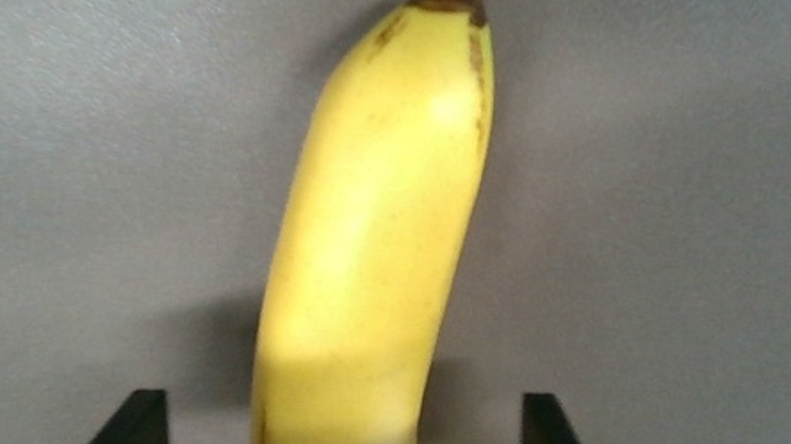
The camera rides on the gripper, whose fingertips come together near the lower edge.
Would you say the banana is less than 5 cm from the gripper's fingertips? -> No
